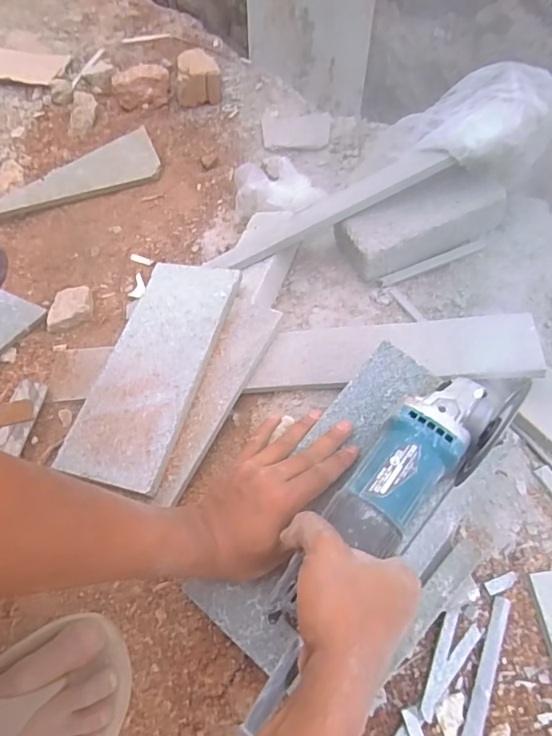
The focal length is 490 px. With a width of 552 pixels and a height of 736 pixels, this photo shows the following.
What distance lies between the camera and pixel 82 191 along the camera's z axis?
0.834 metres

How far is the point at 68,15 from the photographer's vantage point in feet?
3.758

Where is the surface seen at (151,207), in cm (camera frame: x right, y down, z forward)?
(-21.4, -27.6, 84.1)

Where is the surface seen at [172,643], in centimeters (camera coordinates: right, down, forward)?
(-9.5, 25.1, 44.6)

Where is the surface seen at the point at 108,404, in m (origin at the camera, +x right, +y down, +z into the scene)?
(-0.197, 0.043, 0.575)

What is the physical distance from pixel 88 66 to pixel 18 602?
101.8 centimetres

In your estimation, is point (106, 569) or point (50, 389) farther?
point (50, 389)

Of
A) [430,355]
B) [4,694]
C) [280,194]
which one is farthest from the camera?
[280,194]

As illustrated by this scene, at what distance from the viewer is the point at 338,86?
1539 mm

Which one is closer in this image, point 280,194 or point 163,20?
point 280,194

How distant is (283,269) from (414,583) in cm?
47.6

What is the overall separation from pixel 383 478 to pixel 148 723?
11.52 inches

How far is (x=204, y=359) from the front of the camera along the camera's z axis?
585 millimetres

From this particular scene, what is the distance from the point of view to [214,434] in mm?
550

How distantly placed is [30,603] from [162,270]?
0.420 m

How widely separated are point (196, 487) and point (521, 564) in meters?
0.345

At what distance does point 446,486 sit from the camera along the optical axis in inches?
17.27

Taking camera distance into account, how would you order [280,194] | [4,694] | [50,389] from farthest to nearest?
[280,194], [50,389], [4,694]

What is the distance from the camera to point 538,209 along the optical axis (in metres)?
0.705

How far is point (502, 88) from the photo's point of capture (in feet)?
1.989

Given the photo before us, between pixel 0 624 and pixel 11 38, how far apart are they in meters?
1.242

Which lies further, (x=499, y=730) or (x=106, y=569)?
(x=499, y=730)

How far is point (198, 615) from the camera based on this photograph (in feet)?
1.500
